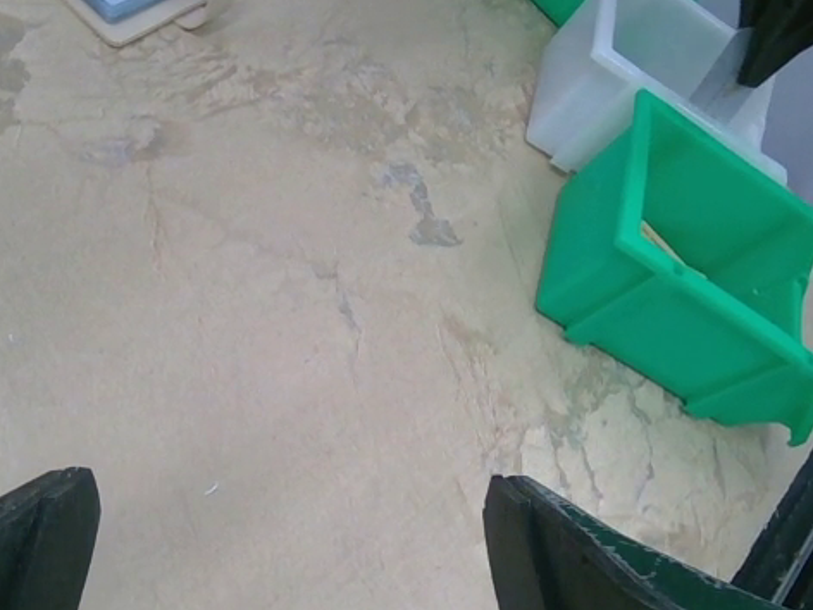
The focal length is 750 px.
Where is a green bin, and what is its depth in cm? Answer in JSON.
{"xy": [679, 293], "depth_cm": 36.1}
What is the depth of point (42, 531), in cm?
11.9
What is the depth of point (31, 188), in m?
0.320
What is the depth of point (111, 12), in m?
0.366
